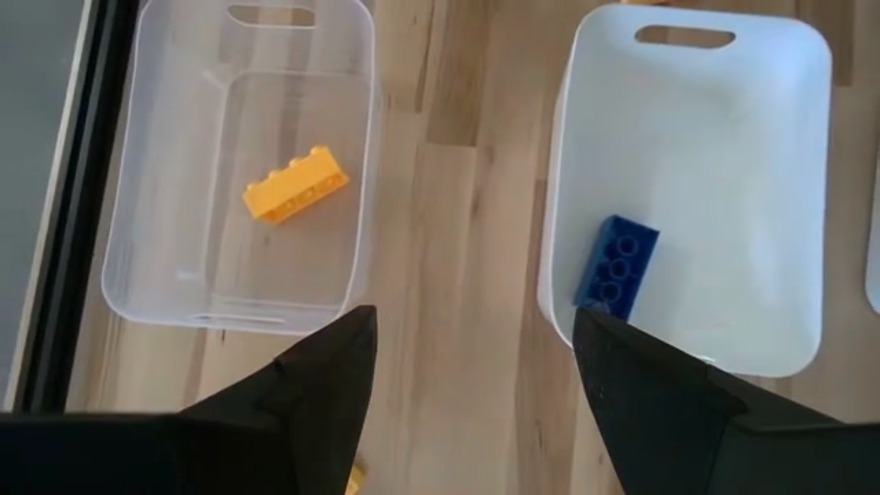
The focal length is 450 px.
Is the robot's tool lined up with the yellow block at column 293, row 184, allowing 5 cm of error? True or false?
false
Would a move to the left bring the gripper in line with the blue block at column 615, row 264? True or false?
false
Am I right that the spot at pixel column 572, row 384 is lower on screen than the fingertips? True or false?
true
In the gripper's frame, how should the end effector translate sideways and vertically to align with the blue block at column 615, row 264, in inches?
right by 4.1 in, down by 2.1 in
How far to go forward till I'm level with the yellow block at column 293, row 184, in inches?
7.6 in
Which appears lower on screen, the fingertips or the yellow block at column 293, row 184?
the fingertips
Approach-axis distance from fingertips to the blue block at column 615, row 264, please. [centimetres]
17.8 cm
